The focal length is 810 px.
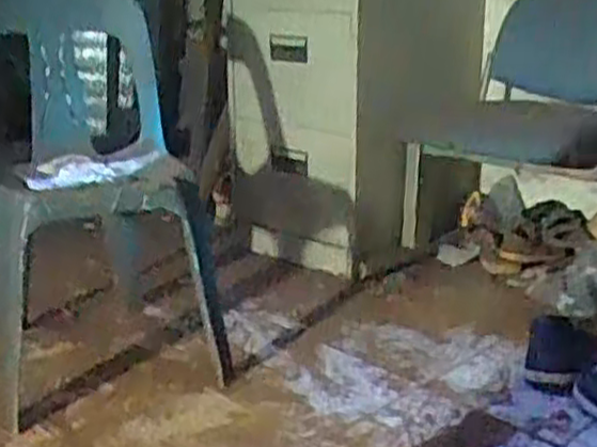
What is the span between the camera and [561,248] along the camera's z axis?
210.8 centimetres

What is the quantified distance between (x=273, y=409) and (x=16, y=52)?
2.815 feet

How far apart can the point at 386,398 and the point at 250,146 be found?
2.801 feet

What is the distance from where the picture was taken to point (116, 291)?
1899 millimetres

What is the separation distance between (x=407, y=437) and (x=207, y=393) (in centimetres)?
38.3

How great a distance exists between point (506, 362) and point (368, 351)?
28.3cm

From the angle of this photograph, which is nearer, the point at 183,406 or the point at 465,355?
the point at 183,406

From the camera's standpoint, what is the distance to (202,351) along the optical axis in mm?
1640

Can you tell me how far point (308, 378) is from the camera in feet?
5.373

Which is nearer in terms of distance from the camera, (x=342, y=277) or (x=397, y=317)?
(x=397, y=317)

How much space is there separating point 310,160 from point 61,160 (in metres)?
0.673

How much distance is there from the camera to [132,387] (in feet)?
5.108

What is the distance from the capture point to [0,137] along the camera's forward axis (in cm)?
162.9

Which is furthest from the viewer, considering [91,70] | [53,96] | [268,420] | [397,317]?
[91,70]

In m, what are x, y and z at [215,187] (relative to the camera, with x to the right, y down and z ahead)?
(-0.257, -0.112, 2.515)

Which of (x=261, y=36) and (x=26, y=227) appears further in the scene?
(x=261, y=36)

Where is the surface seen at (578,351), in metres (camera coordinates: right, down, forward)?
(0.559, 0.256, 1.630)

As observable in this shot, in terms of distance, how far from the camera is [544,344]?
1659mm

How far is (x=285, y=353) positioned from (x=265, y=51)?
2.527ft

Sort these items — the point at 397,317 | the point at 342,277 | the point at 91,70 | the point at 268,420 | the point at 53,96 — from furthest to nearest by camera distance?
1. the point at 91,70
2. the point at 342,277
3. the point at 397,317
4. the point at 53,96
5. the point at 268,420

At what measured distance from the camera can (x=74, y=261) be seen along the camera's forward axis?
6.102 feet

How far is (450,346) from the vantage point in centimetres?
176.0

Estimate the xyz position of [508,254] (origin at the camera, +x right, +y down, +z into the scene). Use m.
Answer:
(0.551, 0.081, 2.132)
